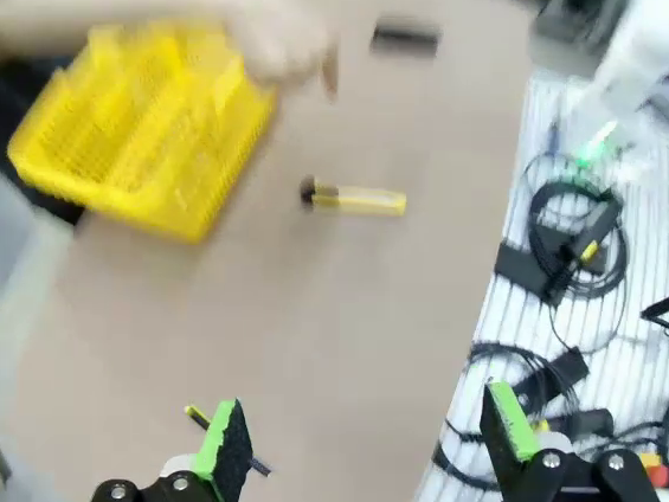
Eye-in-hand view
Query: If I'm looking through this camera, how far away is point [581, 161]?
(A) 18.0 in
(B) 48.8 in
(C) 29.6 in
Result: (C) 29.6 in
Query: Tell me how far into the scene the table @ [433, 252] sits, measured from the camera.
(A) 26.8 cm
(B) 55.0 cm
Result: (B) 55.0 cm
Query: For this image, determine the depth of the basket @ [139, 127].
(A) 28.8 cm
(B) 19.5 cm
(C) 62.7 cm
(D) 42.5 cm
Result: (C) 62.7 cm
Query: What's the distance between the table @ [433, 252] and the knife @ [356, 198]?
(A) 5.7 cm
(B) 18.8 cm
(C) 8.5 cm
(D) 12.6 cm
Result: (D) 12.6 cm
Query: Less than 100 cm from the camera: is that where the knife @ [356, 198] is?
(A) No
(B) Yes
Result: (B) Yes
